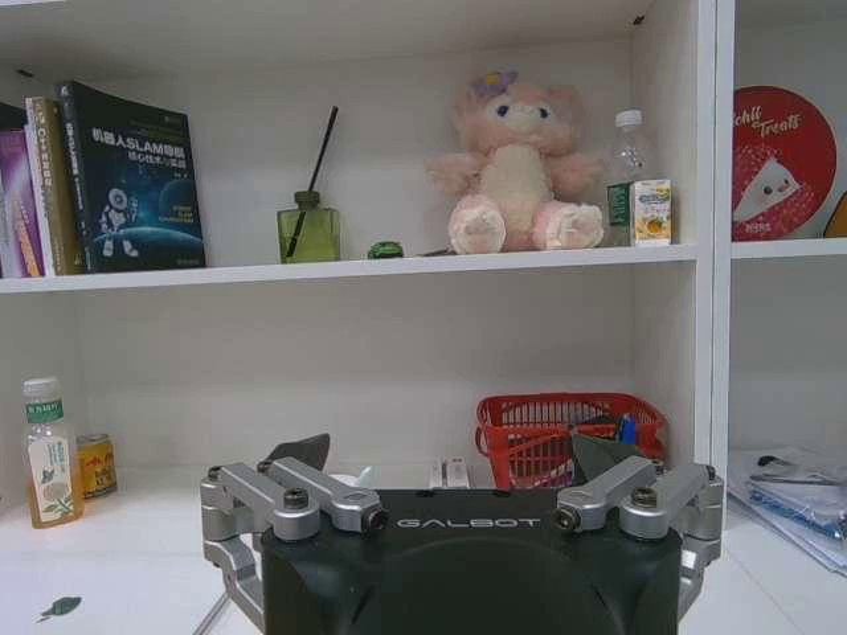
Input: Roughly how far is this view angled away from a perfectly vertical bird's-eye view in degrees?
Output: 86 deg
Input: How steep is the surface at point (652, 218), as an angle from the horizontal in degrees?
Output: 88 deg
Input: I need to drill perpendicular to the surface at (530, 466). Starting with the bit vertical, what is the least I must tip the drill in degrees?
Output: 76 deg
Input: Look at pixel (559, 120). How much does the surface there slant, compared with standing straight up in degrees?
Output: 14 deg
